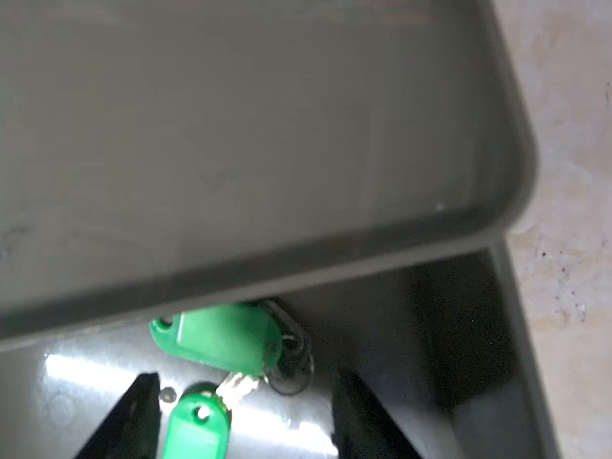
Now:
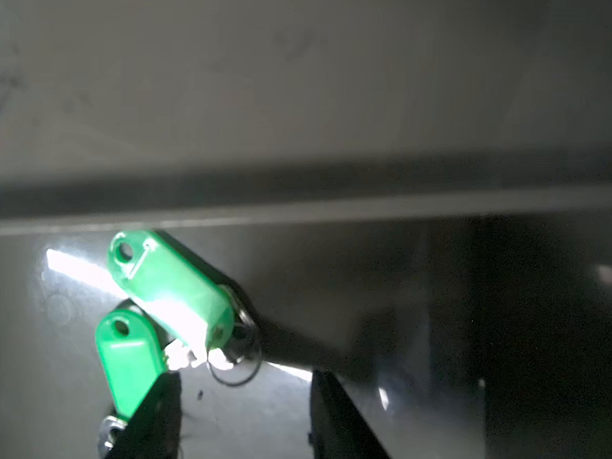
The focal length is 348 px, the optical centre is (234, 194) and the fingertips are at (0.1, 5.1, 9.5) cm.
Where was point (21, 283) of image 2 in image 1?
[25, 392]
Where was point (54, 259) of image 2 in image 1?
[53, 363]
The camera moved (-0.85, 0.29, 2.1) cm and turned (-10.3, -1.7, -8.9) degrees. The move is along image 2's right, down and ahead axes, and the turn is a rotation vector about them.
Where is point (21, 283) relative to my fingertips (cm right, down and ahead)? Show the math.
Match in image 1: (25, 392)
Lens distortion: small
With the camera's turn undone = (25, 392) rotated by (10.3, 1.7, 8.9) degrees = (32, 284)
Disparity in x = 32 - 21 = 11 px
Pixels from centre = 32 - 234 = -202 px
Depth = (focal length * move right - pixels from centre * move ahead) / disparity = (348 * (-0.85) - (-202) * 2.1) / 11 = (-295.8 - (-424.2)) / 11 = 128.4 / 11 = 11.7 cm
Right of the camera ~ -7.3 cm
Down from the camera ~ 2.8 cm
Offset = (right, down, depth) - fingertips = (-7.3, 2.8, 11.7) - (0.1, 5.1, 9.5) = (-7.4, -2.3, 2.2) cm
Between the fingers? no
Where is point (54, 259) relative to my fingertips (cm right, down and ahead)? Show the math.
Match in image 1: (53, 363)
Lens distortion: small
With the camera's turn undone = (53, 363) rotated by (10.3, 1.7, 8.9) degrees = (59, 263)
Disparity in x = 59 - 54 = 5 px, too small to triangulate
Depth by eye ~ 12.2 cm
Right of the camera ~ -6.4 cm
Down from the camera ~ 2.1 cm
Offset = (right, down, depth) - fingertips = (-6.4, 2.1, 12.2) - (0.1, 5.1, 9.5) = (-6.5, -3.0, 2.7) cm
Between the fingers? no
